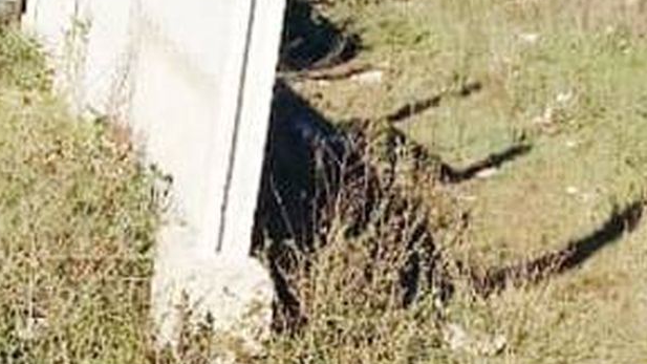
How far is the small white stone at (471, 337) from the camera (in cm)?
489.5
